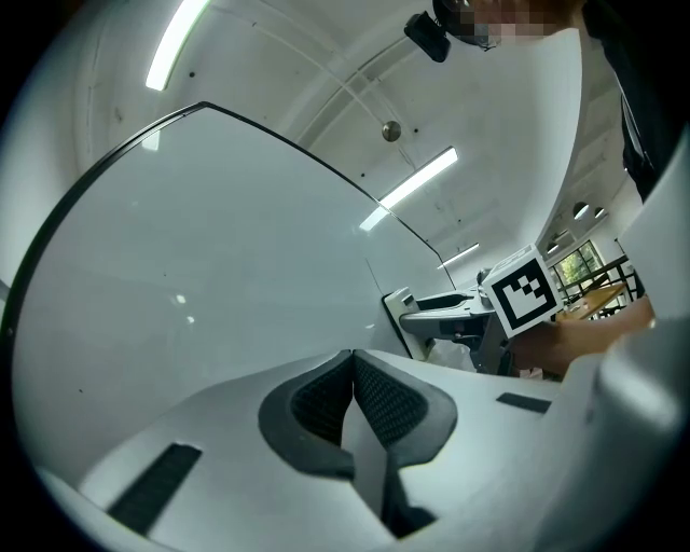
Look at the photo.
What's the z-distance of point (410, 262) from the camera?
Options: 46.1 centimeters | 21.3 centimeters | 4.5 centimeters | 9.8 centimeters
46.1 centimeters
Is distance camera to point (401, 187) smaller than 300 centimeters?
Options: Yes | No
Yes
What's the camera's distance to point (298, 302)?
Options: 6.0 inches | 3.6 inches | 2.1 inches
6.0 inches
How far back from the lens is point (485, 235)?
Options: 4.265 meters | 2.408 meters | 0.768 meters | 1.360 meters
4.265 meters
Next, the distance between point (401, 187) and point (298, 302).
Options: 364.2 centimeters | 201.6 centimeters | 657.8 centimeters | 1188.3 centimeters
201.6 centimeters
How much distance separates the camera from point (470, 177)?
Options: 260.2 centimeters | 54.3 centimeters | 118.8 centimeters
260.2 centimeters
